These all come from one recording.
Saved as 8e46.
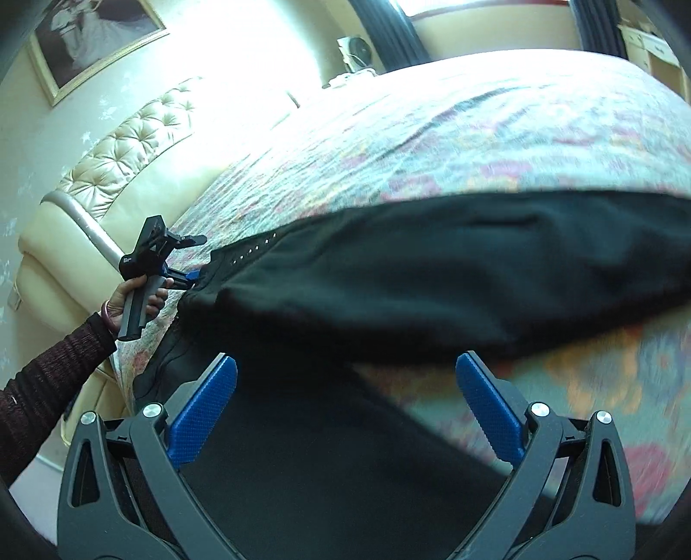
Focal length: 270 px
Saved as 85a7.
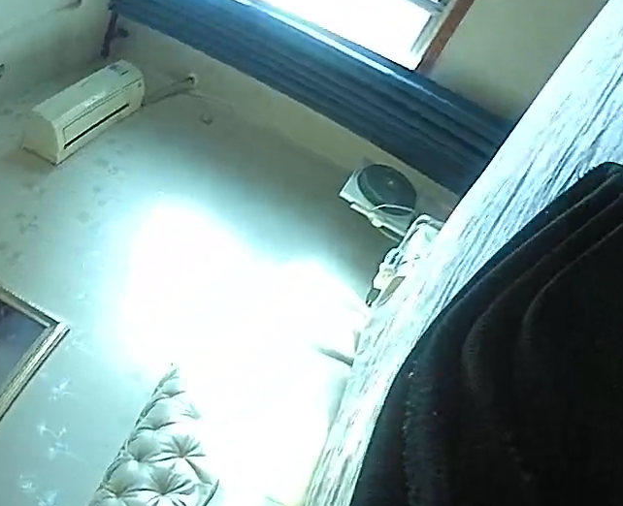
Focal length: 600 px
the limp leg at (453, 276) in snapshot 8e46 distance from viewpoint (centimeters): 21
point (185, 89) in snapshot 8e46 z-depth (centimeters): 89
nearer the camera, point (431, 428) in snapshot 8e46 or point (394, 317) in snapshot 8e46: point (431, 428) in snapshot 8e46
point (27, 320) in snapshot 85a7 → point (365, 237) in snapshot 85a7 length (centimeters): 166
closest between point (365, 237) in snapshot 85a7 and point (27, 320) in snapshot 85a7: point (27, 320) in snapshot 85a7
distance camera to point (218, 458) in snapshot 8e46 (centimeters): 19
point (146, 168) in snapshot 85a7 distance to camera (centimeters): 299
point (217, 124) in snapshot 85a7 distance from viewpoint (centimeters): 346
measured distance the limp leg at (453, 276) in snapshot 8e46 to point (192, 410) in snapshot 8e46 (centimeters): 20
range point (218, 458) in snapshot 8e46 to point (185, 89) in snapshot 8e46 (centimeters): 151
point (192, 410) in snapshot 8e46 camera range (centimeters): 7
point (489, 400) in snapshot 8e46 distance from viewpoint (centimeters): 8
